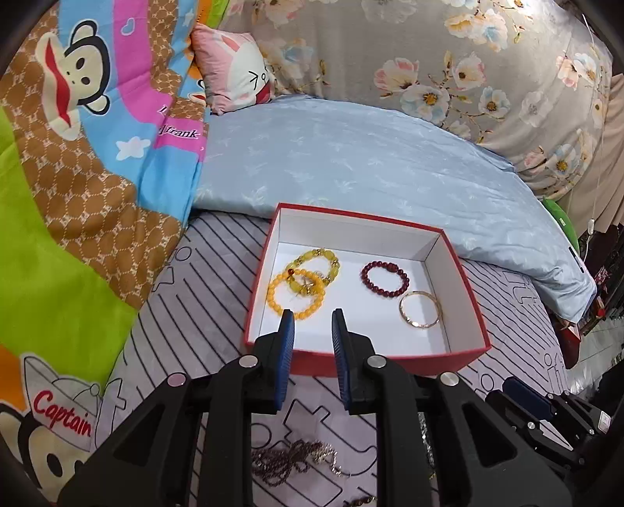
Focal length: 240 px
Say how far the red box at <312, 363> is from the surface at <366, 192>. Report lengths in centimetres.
30.0 centimetres.
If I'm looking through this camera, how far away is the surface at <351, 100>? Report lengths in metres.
0.881 metres.
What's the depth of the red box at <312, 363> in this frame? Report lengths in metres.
0.178 metres.
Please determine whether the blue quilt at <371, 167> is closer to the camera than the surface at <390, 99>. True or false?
True.
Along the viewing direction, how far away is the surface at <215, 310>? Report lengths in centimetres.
24.0 centimetres.
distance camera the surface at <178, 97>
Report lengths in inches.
17.8 inches.
